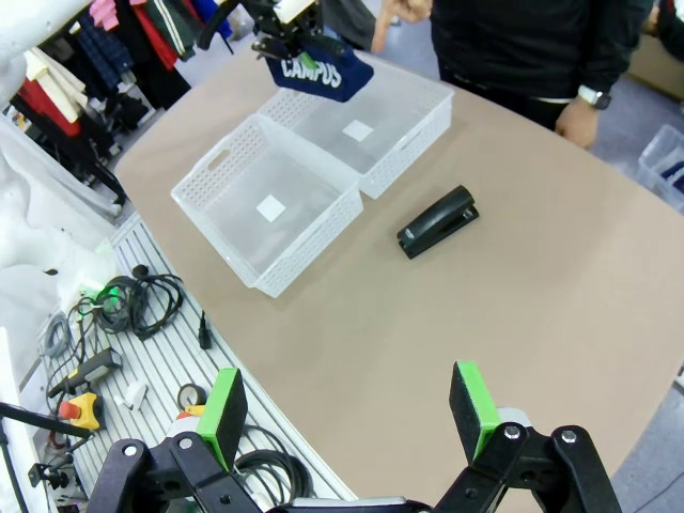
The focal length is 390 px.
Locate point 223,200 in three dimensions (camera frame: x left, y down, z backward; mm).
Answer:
(220, -117, -691)

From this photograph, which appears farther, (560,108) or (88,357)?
(88,357)

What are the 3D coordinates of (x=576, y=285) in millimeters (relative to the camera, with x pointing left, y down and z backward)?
(-303, 29, -441)

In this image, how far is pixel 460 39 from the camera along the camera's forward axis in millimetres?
631

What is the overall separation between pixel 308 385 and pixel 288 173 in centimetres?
36.8

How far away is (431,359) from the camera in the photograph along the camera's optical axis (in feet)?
1.518

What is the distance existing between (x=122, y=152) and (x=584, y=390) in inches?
126.04

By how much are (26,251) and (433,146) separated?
0.853 meters

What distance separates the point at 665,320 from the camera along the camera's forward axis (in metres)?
0.378

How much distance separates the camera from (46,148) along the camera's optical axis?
2075 mm

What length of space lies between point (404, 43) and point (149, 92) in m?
1.586

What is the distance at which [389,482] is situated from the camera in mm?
411

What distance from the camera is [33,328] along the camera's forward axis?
5.503 ft

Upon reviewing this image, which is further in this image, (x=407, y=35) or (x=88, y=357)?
(x=407, y=35)

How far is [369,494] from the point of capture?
0.411 meters

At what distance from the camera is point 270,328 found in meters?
0.549

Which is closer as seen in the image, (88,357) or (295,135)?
(295,135)

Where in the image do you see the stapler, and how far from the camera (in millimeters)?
[438,221], 497 millimeters
